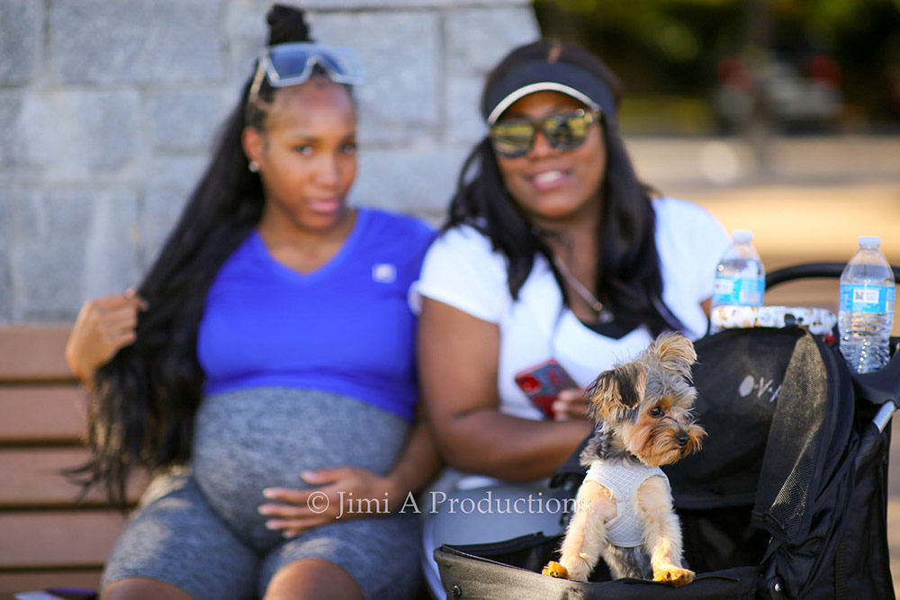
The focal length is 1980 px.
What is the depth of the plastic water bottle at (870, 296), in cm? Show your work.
Endpoints: (869, 236), (862, 374)
Real size ~ 31.3 cm
Size in the image = sqrt((869 - 862)**2 + (374 - 236)**2) = 138 px
Depth = focal length * real size / size in the image = 1980 * 31.3 / 138 = 449.1 cm
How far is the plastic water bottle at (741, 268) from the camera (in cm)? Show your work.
Endpoints: (738, 230), (738, 305)
Real size ~ 18.0 cm
Size in the image = 305 - 230 = 75 px
Depth = focal length * real size / size in the image = 1980 * 18.0 / 75 = 475.2 cm
